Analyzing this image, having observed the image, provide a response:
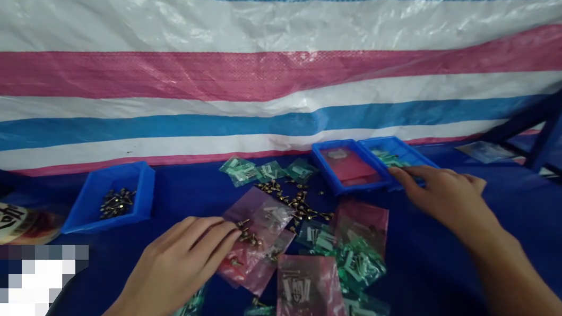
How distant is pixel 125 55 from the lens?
0.560ft

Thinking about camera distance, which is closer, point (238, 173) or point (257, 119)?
point (257, 119)

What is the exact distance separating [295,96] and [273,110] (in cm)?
4.4

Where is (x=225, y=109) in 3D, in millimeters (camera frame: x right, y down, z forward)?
(-88, -101, 252)

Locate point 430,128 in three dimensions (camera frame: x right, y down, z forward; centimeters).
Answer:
(34.6, -9.1, 42.2)

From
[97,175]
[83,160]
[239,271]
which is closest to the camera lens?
[239,271]

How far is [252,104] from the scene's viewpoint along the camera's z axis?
0.244m

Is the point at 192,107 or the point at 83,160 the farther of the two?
the point at 83,160

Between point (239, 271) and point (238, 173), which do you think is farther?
point (238, 173)

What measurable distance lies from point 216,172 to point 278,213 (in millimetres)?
177

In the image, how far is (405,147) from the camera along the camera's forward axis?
1.255 ft

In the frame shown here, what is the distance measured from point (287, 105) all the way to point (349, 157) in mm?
199

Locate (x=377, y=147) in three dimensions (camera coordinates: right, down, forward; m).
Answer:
(0.226, -0.034, 0.416)

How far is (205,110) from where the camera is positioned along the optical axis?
10.38 inches

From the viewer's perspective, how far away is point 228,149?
37.9cm

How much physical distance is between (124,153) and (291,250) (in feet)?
1.403

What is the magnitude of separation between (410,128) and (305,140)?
24.8 centimetres

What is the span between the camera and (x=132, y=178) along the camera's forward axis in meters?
0.318

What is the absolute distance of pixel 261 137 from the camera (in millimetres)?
367

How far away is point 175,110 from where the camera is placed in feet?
0.856

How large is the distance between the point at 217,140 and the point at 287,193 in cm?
21.3

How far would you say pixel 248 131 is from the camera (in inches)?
13.65

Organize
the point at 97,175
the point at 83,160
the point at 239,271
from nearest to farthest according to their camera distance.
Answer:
the point at 239,271
the point at 97,175
the point at 83,160
